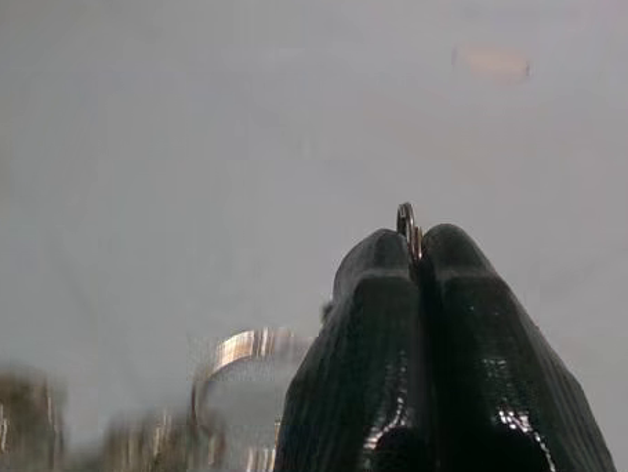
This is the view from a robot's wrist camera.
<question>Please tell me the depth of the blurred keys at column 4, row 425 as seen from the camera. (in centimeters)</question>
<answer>14.0 cm</answer>
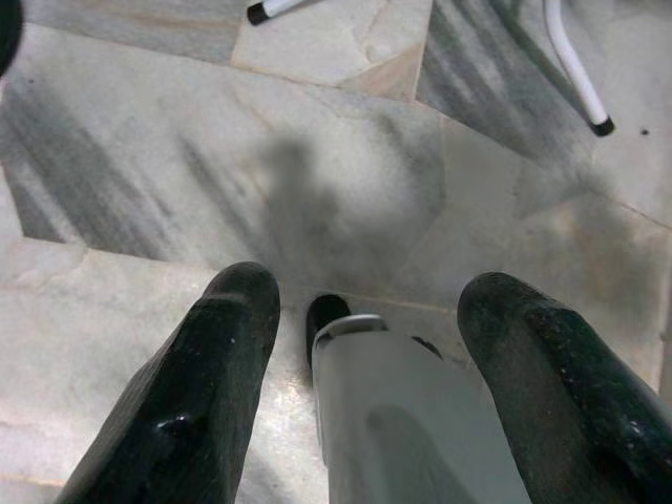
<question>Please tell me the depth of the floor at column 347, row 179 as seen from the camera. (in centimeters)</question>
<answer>66.2 cm</answer>
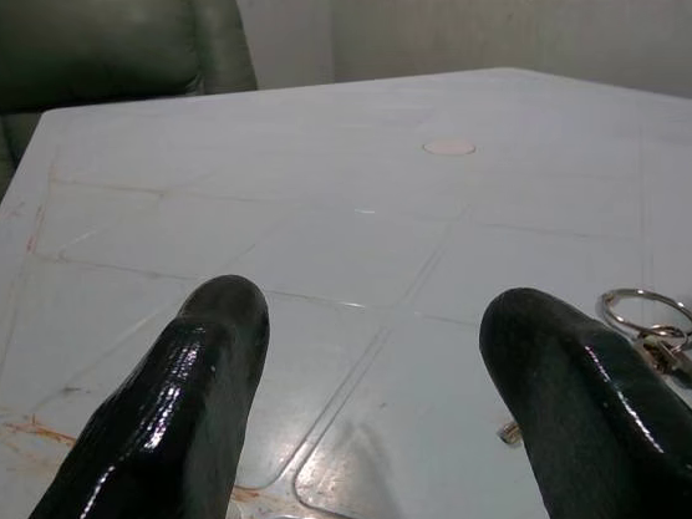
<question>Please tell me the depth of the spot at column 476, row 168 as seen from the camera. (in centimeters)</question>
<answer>43.7 cm</answer>
